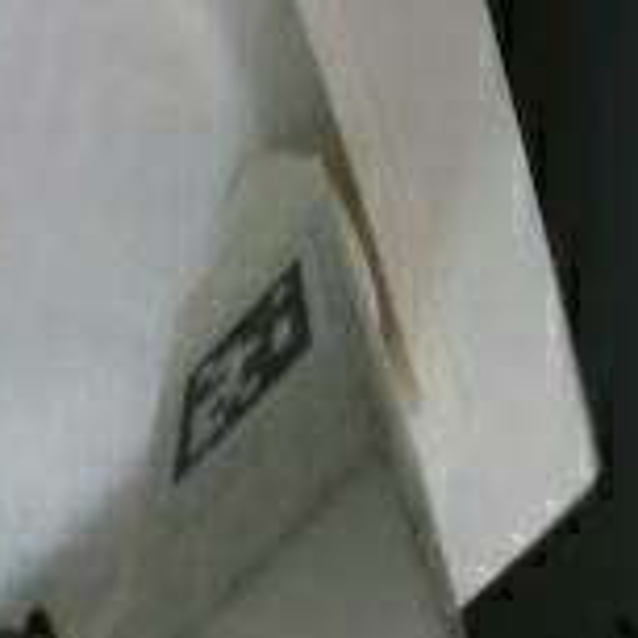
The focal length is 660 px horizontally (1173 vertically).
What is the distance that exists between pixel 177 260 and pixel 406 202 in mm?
55

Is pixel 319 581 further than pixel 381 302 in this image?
No

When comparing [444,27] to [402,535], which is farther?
[444,27]

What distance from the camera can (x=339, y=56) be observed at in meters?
0.114

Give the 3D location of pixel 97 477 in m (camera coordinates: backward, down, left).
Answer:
(-0.155, 0.021, 0.053)

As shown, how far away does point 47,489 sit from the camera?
0.507 feet

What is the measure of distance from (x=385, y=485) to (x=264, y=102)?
3.50 inches

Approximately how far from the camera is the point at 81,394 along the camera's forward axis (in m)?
0.151

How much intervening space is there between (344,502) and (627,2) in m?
0.116

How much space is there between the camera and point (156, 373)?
151 mm

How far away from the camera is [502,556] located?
137mm

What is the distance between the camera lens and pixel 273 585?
0.062m

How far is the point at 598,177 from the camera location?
15.3 cm

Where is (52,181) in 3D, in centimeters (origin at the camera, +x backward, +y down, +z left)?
(-14.1, -1.7, 5.8)

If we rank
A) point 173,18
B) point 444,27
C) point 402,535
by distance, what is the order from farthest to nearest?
1. point 173,18
2. point 444,27
3. point 402,535

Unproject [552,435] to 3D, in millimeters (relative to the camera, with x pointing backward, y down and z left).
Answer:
(-134, 13, -46)

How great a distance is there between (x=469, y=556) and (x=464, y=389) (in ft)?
0.069

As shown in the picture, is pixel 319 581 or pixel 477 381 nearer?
pixel 319 581

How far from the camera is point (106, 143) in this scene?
140 millimetres

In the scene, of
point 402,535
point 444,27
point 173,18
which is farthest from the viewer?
point 173,18

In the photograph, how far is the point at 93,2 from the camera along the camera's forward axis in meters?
0.134

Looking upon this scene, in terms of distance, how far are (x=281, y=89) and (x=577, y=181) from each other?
68mm

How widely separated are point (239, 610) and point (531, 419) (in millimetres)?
86
